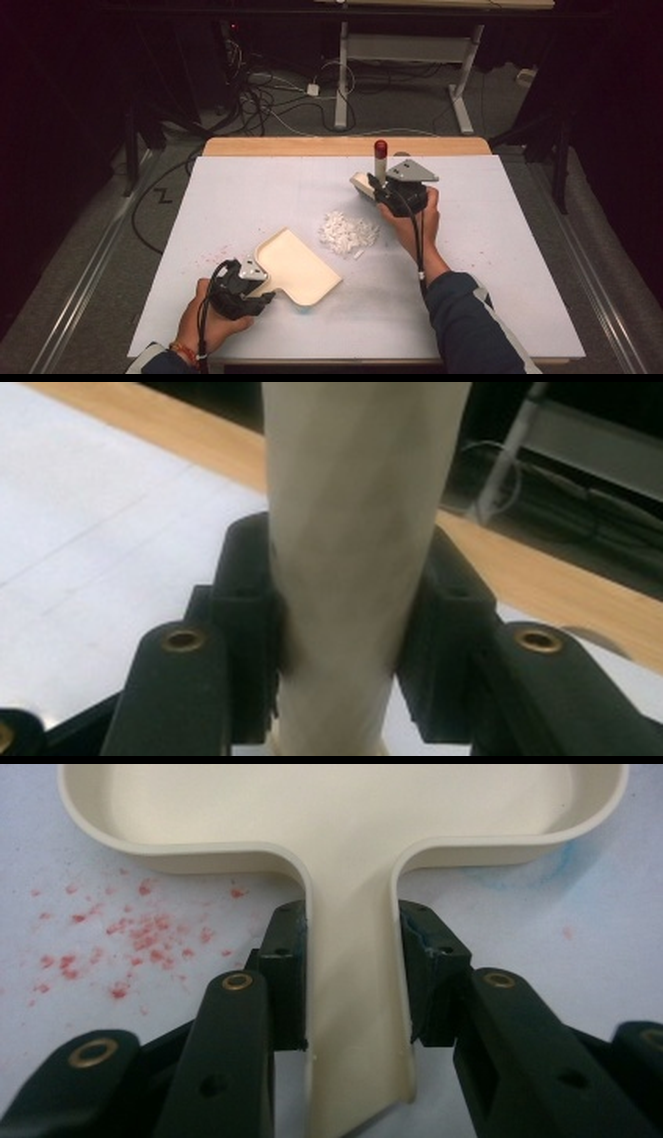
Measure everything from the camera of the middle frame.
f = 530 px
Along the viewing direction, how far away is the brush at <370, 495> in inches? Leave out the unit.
3
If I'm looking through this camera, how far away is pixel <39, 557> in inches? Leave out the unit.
10
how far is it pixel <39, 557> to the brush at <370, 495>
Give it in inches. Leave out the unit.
10
